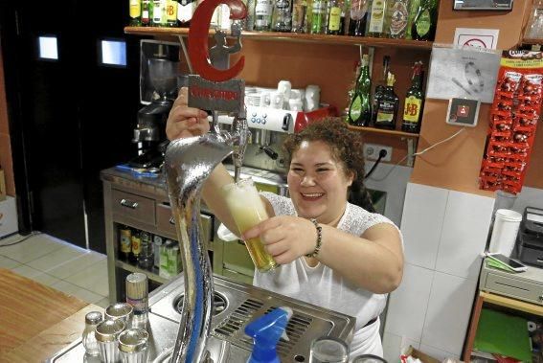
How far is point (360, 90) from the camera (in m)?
2.398
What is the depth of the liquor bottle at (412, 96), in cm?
225.2
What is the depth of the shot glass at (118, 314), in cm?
85.1
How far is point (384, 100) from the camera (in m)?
2.311
